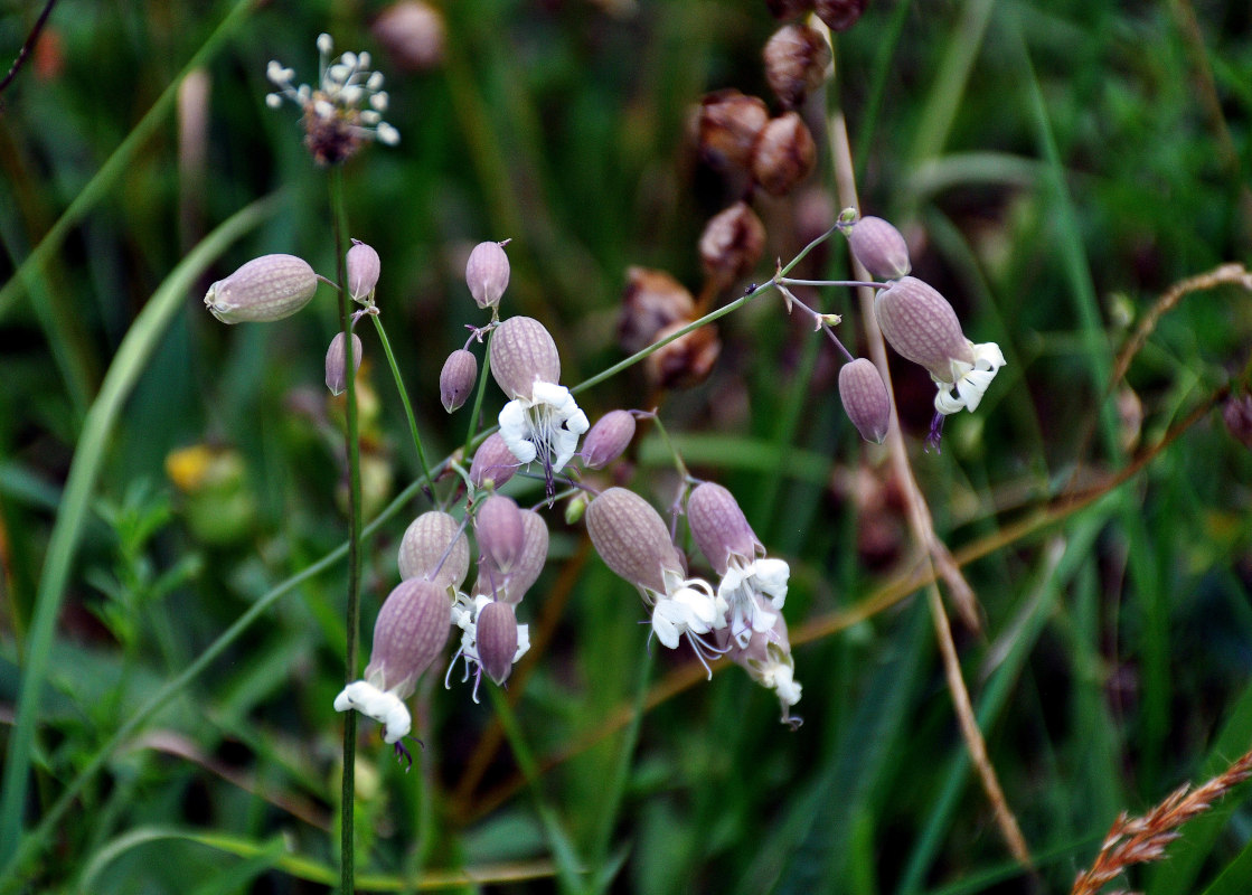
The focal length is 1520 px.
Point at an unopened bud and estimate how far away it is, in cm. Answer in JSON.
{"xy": [263, 291], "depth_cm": 20.5}
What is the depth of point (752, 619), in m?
0.21
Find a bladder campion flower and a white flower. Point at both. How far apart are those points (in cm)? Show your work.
Bladder campion flower: pixel (535, 397), depth: about 19.9 cm
White flower: pixel (544, 425), depth: about 20.0 cm
Offset across the image: about 0.4 cm
Depth offset = 20.0 - 19.9 = 0.1 cm
Total distance = sqrt(offset across the image^2 + depth offset^2) = sqrt(0.4^2 + 0.1^2) = 0.4 cm
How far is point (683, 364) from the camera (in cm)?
26.0
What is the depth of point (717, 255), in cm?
26.2
